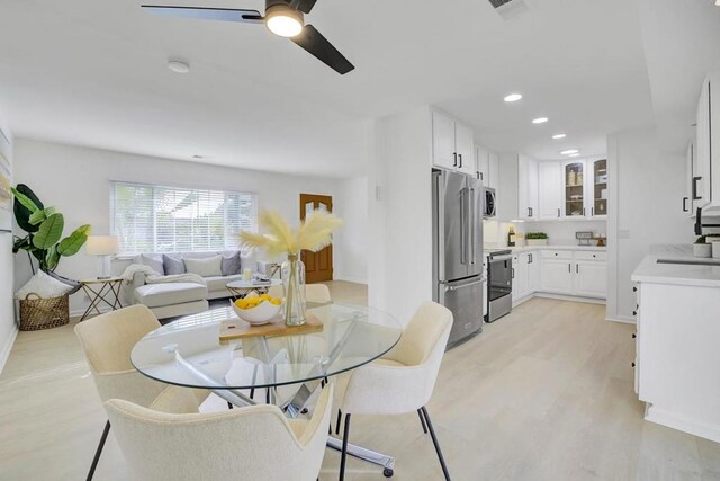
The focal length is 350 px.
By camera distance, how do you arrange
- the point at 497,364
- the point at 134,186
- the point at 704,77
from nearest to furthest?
the point at 704,77 < the point at 497,364 < the point at 134,186

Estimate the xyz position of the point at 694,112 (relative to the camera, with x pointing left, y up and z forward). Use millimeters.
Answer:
(-2664, 1021, 2771)

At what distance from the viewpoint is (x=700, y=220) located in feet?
11.9

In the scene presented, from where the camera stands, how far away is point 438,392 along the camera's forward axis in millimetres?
2564

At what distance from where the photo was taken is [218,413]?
0.80 m

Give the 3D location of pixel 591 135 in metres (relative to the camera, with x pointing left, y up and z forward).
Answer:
(-3.01, 1.36, 4.53)

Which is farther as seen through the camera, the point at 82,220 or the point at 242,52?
the point at 82,220

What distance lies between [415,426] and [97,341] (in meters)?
1.79

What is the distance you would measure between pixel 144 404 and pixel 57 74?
275 cm

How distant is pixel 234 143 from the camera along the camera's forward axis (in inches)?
193

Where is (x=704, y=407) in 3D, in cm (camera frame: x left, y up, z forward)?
(-198, -96, 200)

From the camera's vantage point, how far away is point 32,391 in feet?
8.69

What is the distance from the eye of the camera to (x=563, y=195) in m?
6.00

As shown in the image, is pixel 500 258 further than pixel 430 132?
Yes

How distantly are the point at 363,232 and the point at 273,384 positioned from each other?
22.7 ft

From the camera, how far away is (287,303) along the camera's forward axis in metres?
1.75

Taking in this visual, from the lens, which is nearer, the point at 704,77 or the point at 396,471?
the point at 396,471

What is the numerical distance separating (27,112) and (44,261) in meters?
1.96

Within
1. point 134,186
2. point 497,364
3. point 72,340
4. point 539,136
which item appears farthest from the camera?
point 134,186

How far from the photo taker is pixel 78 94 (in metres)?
3.12

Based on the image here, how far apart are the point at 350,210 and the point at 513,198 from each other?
3917mm

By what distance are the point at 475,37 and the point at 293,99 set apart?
5.79 ft

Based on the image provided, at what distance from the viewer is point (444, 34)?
7.04ft
